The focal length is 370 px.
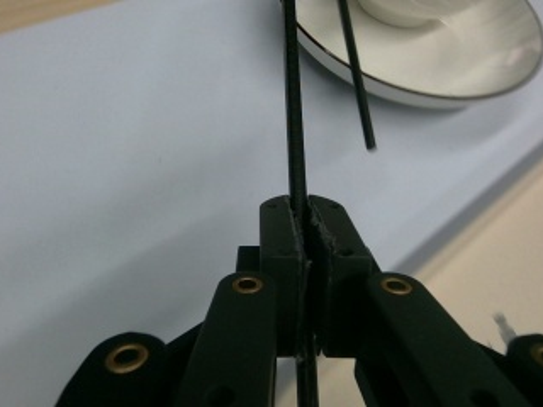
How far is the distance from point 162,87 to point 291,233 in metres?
0.159

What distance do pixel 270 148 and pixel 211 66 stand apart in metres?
0.068

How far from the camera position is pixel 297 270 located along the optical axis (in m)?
0.078

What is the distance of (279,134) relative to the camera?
20.7 cm

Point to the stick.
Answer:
(294, 111)

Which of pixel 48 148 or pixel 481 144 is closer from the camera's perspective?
pixel 48 148

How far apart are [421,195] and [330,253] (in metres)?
0.145

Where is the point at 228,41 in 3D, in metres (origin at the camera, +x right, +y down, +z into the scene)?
(-0.028, -0.104, 0.236)

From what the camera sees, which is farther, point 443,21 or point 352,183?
point 443,21

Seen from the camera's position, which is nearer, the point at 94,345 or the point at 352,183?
the point at 94,345

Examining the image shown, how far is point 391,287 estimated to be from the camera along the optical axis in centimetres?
7.4

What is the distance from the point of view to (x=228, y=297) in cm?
6.8

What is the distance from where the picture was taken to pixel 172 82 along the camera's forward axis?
0.213 metres

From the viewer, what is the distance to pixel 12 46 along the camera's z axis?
0.208m

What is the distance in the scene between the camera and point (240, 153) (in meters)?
0.196

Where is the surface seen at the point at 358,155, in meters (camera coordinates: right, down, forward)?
(0.049, -0.027, 0.209)

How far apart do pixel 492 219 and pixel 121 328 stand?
0.631ft

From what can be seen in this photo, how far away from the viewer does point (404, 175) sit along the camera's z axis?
0.208m
